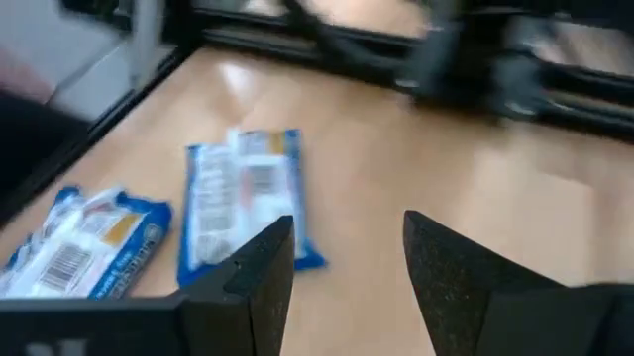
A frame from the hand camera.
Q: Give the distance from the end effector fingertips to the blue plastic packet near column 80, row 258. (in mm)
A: Close to 228 mm.
